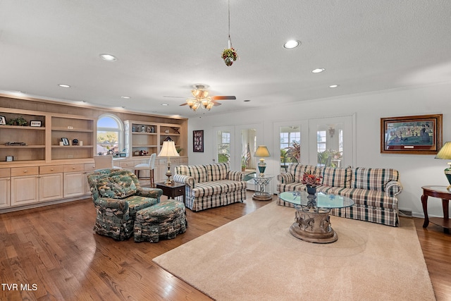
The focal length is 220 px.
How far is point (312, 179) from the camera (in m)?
3.303
